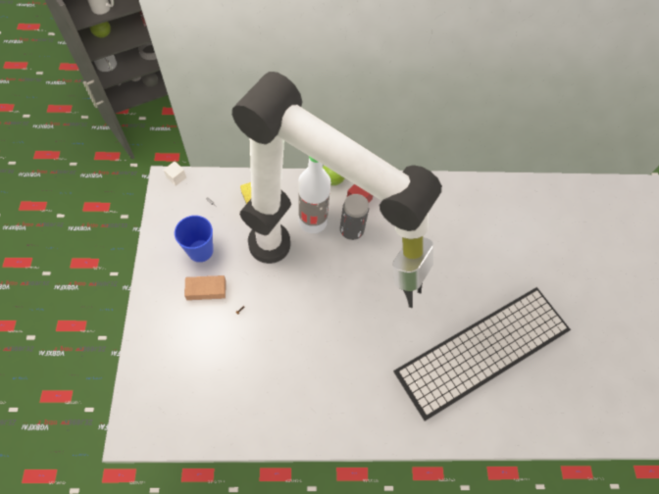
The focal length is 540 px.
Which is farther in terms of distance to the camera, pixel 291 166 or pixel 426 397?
pixel 291 166

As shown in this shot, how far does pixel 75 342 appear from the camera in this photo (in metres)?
1.884

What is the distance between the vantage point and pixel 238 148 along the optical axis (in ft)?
6.462

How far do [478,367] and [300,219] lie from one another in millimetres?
563

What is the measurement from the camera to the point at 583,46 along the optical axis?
1.564m

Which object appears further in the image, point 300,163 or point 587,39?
point 300,163

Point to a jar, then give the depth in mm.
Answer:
(354,217), 1312 mm

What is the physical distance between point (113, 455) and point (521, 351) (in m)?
0.948

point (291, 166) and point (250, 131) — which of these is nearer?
point (250, 131)

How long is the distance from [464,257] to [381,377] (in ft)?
1.283

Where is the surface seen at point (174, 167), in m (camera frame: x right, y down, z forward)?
(-0.417, -0.214, 1.449)

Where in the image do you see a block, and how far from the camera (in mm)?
(175,173), 1439 mm

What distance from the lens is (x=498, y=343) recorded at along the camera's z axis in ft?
4.254

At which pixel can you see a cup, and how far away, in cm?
(195,236), 137.5 cm

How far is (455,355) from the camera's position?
127.5cm

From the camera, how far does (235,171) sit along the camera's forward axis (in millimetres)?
1499

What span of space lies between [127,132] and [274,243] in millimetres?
1298

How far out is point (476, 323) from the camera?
4.318ft

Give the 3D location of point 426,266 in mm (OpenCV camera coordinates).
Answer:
(193, 38, 1081)

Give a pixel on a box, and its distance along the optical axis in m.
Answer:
(205, 287), 1.306 m

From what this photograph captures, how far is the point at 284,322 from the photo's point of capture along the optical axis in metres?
1.308
